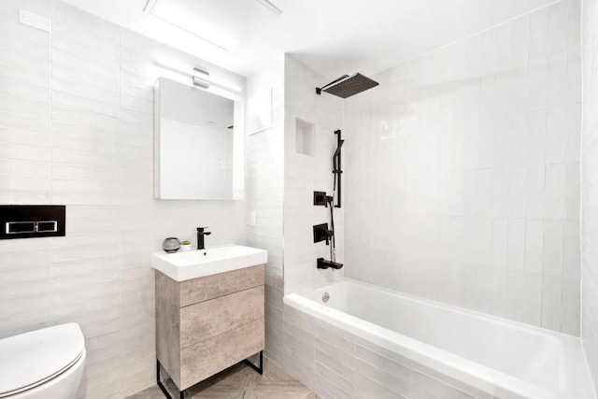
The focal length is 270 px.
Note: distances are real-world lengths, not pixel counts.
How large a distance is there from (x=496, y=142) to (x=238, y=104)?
6.53 ft

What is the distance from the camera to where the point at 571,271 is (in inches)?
59.7

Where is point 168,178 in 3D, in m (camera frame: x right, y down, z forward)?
(-0.93, -0.15, 1.93)

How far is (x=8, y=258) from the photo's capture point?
141 centimetres

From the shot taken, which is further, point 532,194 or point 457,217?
point 457,217

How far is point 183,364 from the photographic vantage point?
160 centimetres

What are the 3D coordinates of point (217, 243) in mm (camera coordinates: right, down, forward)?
(-685, 368, 2254)

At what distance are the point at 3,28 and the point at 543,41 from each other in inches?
119

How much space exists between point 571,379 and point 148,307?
234 cm

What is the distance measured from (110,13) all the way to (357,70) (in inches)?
72.2

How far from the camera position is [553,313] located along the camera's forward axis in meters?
1.57

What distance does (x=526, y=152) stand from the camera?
65.6 inches

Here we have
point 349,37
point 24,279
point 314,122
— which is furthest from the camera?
point 314,122

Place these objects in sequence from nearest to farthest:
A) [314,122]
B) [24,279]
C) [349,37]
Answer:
1. [24,279]
2. [349,37]
3. [314,122]

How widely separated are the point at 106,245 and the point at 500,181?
2.56 m

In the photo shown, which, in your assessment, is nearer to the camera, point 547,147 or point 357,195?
point 547,147

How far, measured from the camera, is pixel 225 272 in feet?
5.86

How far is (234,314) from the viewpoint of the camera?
1830mm

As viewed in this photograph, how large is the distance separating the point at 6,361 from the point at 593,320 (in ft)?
8.14

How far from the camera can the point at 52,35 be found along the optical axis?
1539mm

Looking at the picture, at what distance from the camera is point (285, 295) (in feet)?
6.94

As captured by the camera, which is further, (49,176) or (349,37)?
(349,37)

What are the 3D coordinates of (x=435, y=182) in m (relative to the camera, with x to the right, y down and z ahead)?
(1.05, -0.13, 2.06)
